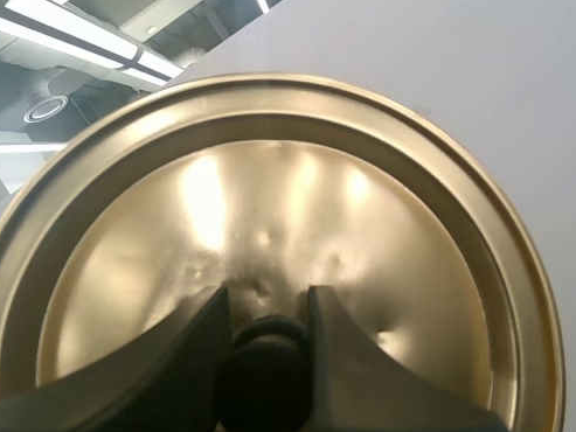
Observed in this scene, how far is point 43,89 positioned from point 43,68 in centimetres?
16.4

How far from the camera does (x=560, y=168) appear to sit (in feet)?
1.269

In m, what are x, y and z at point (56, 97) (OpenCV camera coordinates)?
(-1.202, -0.621, 2.404)

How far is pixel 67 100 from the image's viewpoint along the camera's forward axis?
249.7 cm

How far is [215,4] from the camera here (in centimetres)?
286.4

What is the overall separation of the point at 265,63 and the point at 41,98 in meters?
2.268

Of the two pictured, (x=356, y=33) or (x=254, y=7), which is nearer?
(x=356, y=33)

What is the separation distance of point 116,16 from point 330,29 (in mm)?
2316

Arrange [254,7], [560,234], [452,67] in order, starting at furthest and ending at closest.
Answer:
[254,7], [452,67], [560,234]

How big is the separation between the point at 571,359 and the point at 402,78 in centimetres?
29.7

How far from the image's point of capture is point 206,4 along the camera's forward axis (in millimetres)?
2854

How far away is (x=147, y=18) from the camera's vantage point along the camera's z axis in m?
2.578

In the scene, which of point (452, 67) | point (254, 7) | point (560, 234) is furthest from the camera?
point (254, 7)

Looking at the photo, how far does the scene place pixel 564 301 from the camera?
0.363 metres

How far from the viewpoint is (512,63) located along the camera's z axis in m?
0.426

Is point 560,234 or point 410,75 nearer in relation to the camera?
point 560,234

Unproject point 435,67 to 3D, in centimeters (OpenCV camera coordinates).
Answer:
(15.0, -15.2, 44.6)

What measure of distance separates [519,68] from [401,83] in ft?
0.377

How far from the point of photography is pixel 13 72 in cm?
216.0

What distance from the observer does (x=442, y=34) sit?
17.91 inches

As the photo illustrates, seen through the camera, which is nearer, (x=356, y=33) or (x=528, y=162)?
(x=528, y=162)

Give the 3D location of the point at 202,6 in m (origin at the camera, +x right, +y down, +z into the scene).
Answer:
(-0.543, -1.341, 2.863)
